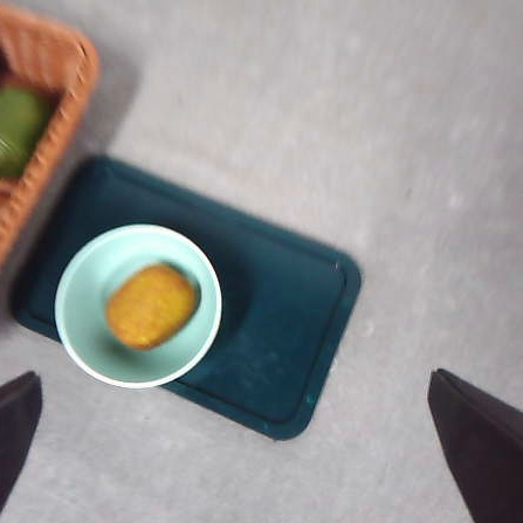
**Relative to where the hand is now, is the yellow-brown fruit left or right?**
left

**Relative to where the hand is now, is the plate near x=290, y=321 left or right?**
right

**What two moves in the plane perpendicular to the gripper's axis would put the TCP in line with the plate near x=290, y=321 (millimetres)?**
right: 46, down: 134

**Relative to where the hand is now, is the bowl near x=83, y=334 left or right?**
left

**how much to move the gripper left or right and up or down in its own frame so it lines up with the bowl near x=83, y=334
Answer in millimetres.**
left: 115, down: 123

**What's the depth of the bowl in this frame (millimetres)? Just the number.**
398

